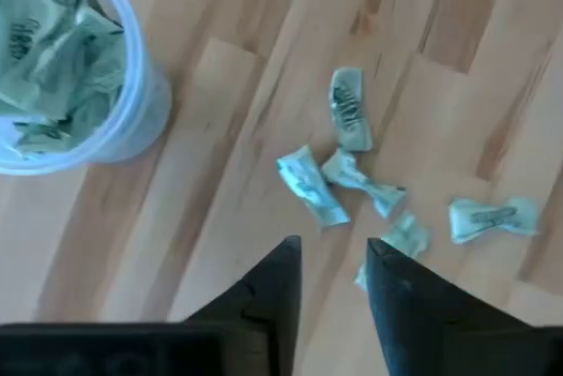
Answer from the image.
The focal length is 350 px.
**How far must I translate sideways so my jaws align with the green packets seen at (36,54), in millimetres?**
137 mm left

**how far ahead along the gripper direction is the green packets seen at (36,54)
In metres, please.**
0.077 m

